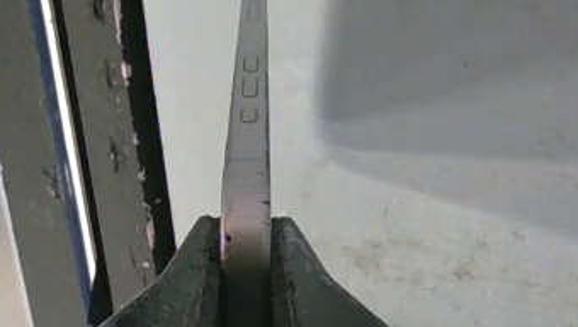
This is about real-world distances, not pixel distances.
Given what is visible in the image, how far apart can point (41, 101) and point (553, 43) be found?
25.1 centimetres

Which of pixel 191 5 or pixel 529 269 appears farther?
pixel 191 5

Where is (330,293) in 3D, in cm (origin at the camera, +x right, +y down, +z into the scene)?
(0.5, 1.7, 9.9)

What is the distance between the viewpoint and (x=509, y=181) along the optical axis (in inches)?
8.97

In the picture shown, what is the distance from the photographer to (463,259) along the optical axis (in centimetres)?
24.7

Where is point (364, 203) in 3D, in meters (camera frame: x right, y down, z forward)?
(0.027, 0.014, 0.265)

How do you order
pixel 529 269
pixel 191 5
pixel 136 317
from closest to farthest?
pixel 136 317, pixel 529 269, pixel 191 5

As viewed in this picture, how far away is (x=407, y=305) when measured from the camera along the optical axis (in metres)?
0.268

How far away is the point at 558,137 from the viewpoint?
21.4cm

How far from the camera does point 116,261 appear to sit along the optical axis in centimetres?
37.1

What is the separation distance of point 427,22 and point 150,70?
135 mm

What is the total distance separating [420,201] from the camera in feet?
0.820

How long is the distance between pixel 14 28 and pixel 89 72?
0.053 m

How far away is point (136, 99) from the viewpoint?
324mm

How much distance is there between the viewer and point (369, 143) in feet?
0.838

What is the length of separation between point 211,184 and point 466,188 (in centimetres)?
11.6

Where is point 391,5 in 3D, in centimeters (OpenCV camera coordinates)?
(3.2, -5.0, 23.2)

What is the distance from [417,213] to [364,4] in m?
0.073

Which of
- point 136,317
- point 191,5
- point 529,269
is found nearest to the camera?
point 136,317

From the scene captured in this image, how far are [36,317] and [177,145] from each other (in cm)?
18.6

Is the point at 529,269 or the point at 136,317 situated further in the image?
the point at 529,269

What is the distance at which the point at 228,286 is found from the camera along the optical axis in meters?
0.123
